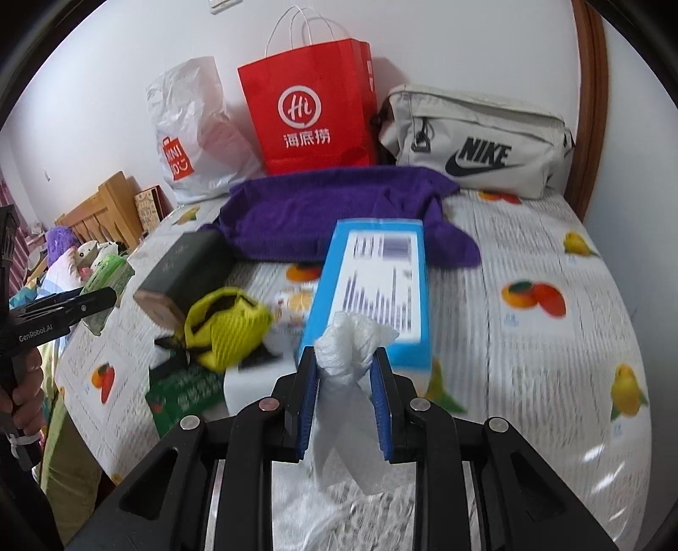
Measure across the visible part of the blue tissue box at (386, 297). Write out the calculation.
Actual size ≈ 8.9 cm
Edge pixels: (320, 278), (428, 310)
Size in pixels = √((428 − 320)² + (310 − 278)²) = 113 px
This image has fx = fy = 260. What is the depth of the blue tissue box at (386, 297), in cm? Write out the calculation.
Distance = focal length × actual size ÷ size in pixels = 260 × 8.9 ÷ 113 = 20.5 cm
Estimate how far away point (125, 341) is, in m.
0.263
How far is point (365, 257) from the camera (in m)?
0.220
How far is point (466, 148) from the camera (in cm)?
34.9
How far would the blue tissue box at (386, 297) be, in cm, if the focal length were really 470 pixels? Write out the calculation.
Distance = focal length × actual size ÷ size in pixels = 470 × 8.9 ÷ 113 = 37.0 cm
